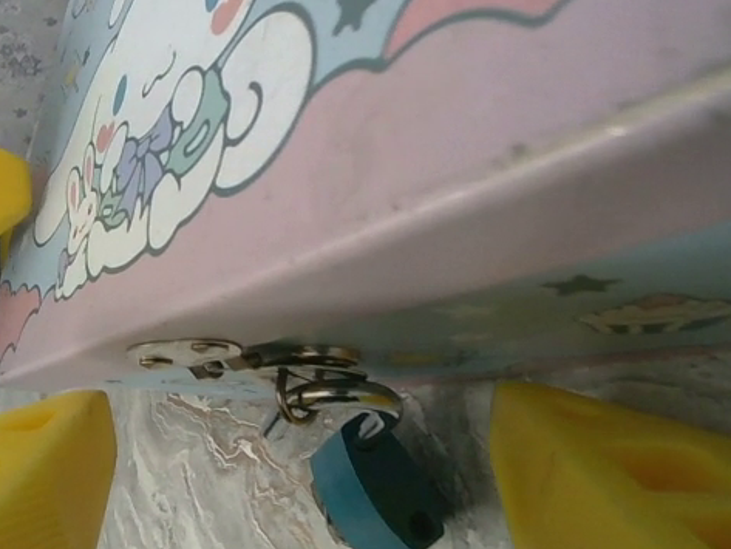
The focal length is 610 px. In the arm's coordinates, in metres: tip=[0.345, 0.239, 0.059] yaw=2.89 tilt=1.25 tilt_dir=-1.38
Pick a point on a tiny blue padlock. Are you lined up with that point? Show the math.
Tiny blue padlock: at (377, 495)
Spot straight below the gripper: (301, 414)
Gap right in the picture ≈ -0.007 m (measured in the arm's xy plane; from this camera angle, the point appears right of the landing spot)
Gap up in the picture ≈ -0.010 m
Picture right, in the arm's axes = (cos(yaw), sin(yaw)) = (cos(2.89), sin(2.89)) = (-0.969, 0.249)
Picture up, in the arm's axes = (-sin(yaw), cos(yaw)) = (-0.249, -0.969)
Move = gap right × picture right + gap up × picture up = -0.007 × (-0.969, 0.249) + (-0.010) × (-0.249, -0.969) = (0.009, 0.008) m
Goal = tip + move = (0.345, 0.239) + (0.009, 0.008) = (0.354, 0.247) m
Distance to move = √(0.009² + 0.008²) = 0.012 m
Lined up (within 0.02 m)? 0.012 < 0.02, so yes
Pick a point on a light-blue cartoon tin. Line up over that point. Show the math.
Light-blue cartoon tin: at (447, 47)
Spot straight below the gripper: (301, 414)
Gap right in the picture ≈ 0.059 m
Gap up in the picture ≈ 0.011 m
Picture right, in the arm's axes = (cos(yaw), sin(yaw)) = (cos(2.89), sin(2.89)) = (-0.969, 0.249)
Picture up, in the arm's axes = (-sin(yaw), cos(yaw)) = (-0.249, -0.969)
Move = gap right × picture right + gap up × picture up = 0.059 × (-0.969, 0.249) + 0.011 × (-0.249, -0.969) = (-0.060, 0.004) m
Goal = tip + move = (0.345, 0.239) + (-0.060, 0.004) = (0.285, 0.243) m
Distance to move = √((-0.060)² + 0.004²) = 0.060 m
Lined up to begin with (within 0.02 m)? 0.060 ≥ 0.02, so no
